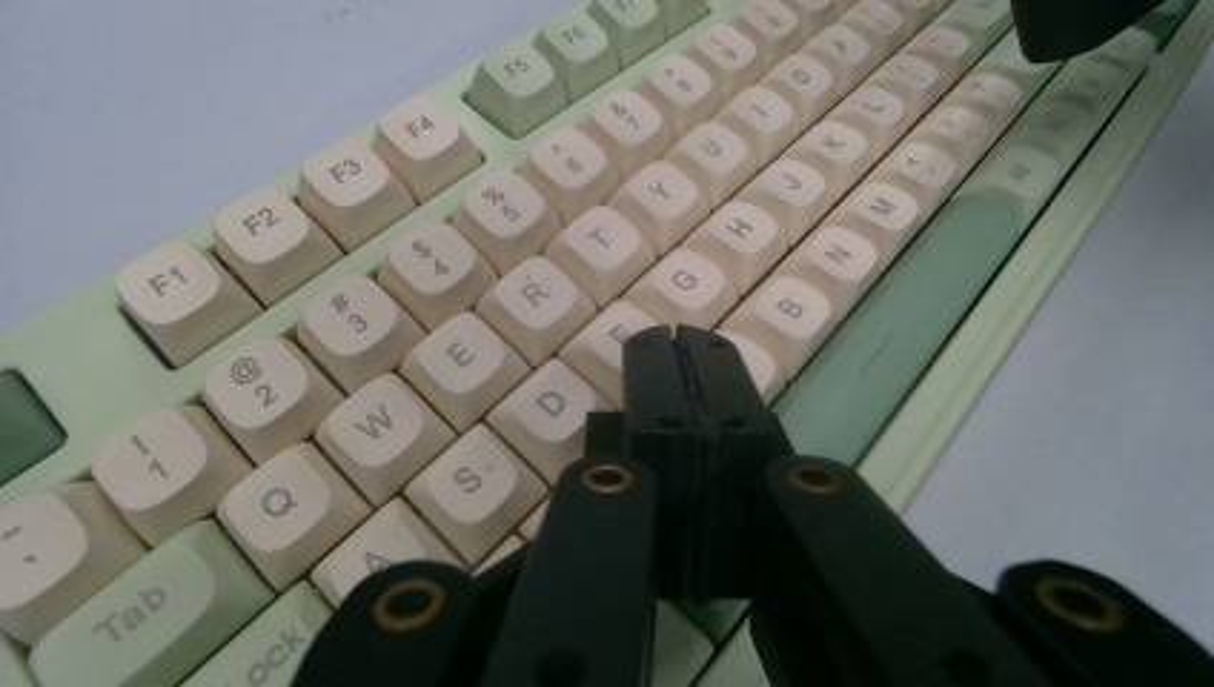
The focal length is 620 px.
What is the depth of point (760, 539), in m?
0.07
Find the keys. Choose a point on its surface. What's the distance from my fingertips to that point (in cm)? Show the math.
Where the fingertips would meet: at (660, 385), depth ≈ 11.4 cm
Keys: at (430, 270), depth ≈ 11.9 cm
Forward = object depth - fingertip depth = 11.9 - 11.4 = 0.5 cm
Right of the fingertips ≈ -4.4 cm
Down from the fingertips ≈ -2.2 cm
Straight-line distance = √(forward² + right² + down²) = √(0.5² + (-4.4)² + (-2.2)²) = 4.9 cm
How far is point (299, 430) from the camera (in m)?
0.11
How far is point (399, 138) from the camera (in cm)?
13.2
